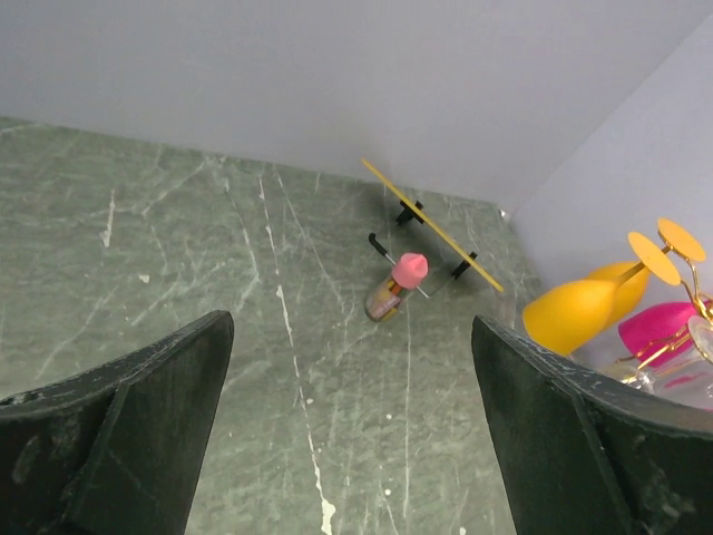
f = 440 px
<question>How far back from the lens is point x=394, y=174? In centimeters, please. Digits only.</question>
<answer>89.8</answer>
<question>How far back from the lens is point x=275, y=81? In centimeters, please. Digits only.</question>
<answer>66.9</answer>
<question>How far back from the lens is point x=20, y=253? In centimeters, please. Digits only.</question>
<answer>49.9</answer>
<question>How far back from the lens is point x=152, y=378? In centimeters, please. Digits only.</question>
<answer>9.6</answer>
